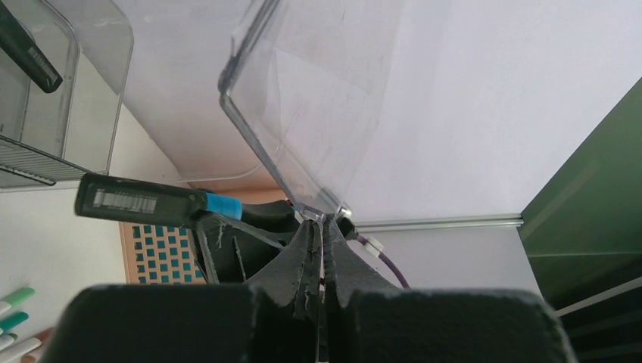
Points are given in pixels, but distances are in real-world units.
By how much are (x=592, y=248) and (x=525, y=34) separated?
7.109ft

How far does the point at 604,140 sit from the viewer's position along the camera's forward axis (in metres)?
1.366

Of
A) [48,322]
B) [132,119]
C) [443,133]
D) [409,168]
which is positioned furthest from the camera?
[409,168]

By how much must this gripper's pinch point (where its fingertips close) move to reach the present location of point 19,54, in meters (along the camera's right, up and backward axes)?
(-0.254, 0.128, -0.122)

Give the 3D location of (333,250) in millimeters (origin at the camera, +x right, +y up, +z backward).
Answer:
(2, -20, -100)

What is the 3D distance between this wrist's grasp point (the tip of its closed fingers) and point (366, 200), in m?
0.762

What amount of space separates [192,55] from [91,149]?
0.265 metres

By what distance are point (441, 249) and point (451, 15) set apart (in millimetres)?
684

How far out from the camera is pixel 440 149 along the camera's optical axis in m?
0.726

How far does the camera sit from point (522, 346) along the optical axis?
1.17 inches

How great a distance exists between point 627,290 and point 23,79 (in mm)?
2850

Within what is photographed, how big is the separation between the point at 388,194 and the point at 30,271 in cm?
71.9

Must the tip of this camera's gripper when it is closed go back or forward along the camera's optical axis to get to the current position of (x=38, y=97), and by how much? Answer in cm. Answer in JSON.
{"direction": "forward", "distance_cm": 14.5}

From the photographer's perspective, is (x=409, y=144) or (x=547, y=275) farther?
(x=547, y=275)

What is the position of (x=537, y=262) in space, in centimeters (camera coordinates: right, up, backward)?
(142.4, -51.5, -218.9)

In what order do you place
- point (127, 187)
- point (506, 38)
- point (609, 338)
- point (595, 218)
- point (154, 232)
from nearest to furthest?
1. point (127, 187)
2. point (506, 38)
3. point (154, 232)
4. point (595, 218)
5. point (609, 338)

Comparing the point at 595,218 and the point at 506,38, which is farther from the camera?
the point at 595,218

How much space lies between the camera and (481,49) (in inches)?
20.56

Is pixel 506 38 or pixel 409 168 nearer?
pixel 506 38

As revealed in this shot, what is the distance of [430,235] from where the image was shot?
999 millimetres

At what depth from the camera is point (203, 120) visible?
64.1 cm

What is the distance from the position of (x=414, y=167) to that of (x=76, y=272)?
66.8 cm

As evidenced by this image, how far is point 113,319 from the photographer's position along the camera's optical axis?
1.23 inches

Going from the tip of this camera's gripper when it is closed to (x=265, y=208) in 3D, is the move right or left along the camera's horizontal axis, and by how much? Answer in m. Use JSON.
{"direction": "left", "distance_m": 0.054}

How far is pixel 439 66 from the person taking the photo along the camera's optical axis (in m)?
0.547

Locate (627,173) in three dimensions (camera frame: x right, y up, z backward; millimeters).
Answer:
(1412, 56, -1518)

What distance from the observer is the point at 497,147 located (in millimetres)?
719
